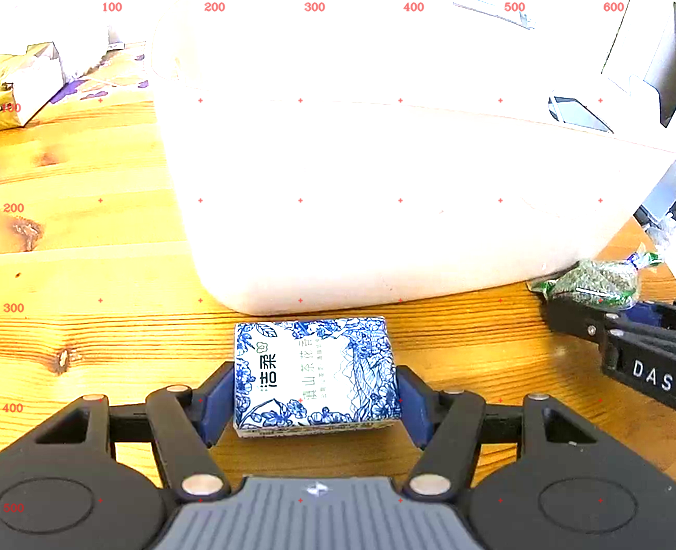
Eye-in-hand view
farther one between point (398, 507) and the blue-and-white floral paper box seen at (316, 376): the blue-and-white floral paper box seen at (316, 376)
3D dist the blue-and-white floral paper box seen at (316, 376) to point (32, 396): 13.8 cm
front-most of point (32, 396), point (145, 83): point (32, 396)
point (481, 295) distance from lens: 21.6 cm
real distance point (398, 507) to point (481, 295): 17.9 cm
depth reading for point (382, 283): 17.2 cm
